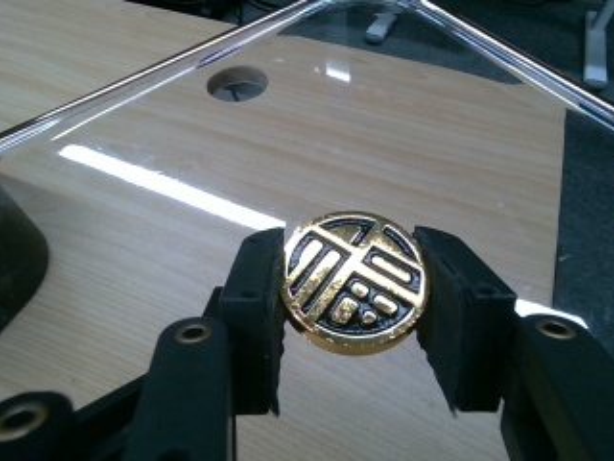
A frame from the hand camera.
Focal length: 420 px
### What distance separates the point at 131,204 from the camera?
Depth: 10.5 inches.

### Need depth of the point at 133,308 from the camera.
Depth: 8.8 inches.

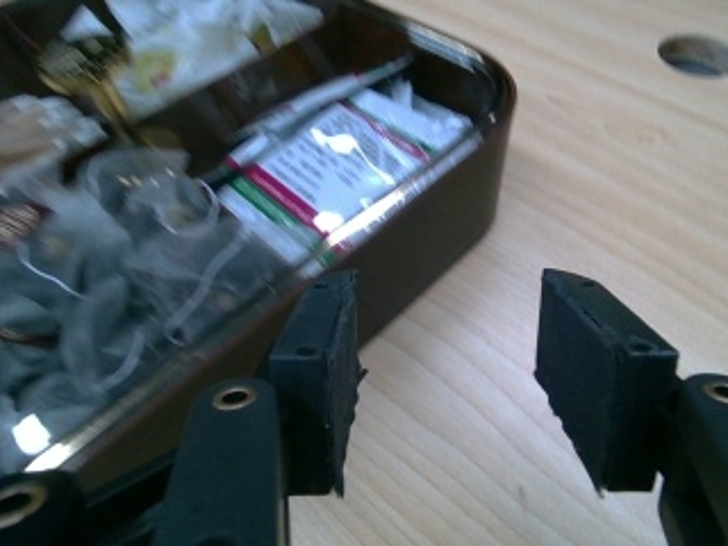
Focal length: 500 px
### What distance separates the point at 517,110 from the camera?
Depth: 11.1 inches.

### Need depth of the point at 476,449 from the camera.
Depth: 6.9 inches.

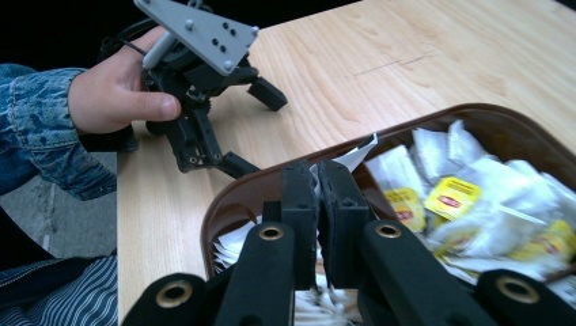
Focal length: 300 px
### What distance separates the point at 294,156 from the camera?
Depth: 11.6 inches.

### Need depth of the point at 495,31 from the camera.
Depth: 14.8 inches.

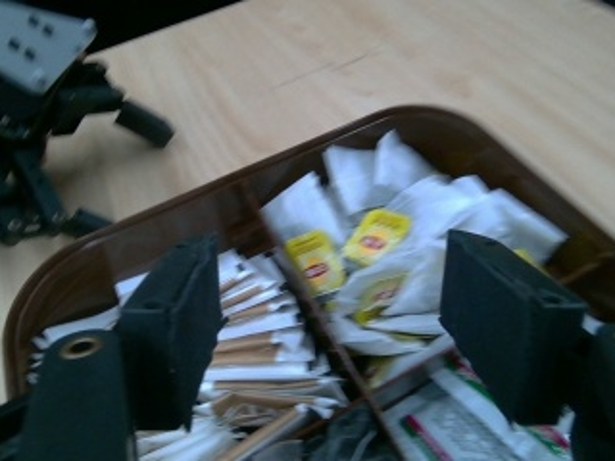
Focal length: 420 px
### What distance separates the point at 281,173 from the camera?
Depth: 9.1 inches.

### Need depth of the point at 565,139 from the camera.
Depth: 11.8 inches.

